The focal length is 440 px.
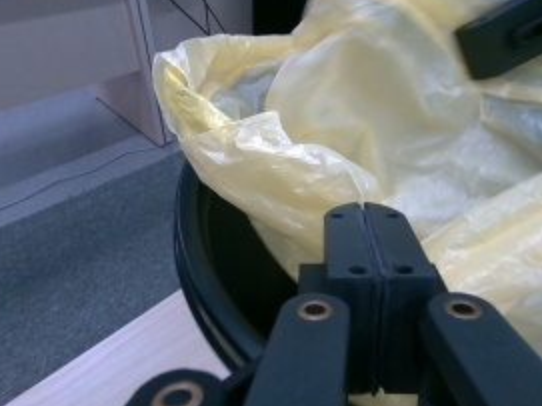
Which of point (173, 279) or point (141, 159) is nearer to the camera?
point (173, 279)

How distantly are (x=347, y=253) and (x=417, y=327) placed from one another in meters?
0.02

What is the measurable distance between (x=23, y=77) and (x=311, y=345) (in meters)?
1.57

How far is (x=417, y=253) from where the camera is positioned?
0.09 m

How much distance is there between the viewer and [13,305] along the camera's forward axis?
125.2 cm

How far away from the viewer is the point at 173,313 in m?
0.46

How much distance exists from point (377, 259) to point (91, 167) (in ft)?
5.87

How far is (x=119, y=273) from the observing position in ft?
4.36

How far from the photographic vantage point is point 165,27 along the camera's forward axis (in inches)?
61.64

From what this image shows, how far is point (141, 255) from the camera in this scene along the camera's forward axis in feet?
4.53

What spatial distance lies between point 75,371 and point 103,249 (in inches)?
40.95

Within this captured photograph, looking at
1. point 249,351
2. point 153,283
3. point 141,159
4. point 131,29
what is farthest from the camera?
point 141,159

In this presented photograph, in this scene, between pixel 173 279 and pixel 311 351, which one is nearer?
pixel 311 351

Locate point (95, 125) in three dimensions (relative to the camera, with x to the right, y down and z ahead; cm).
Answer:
(-73.8, -33.1, 196.2)

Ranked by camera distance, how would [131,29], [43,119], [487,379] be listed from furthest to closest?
[43,119]
[131,29]
[487,379]

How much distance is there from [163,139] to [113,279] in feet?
2.27

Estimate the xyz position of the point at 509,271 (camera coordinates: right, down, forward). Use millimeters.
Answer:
(74, 21, 126)

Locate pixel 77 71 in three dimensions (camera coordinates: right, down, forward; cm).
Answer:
(-61.3, -42.2, 148.5)

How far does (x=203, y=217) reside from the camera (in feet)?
0.59

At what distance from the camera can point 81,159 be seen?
69.61 inches

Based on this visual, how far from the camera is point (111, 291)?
1280 mm

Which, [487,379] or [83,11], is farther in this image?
[83,11]

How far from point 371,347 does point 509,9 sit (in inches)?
5.62
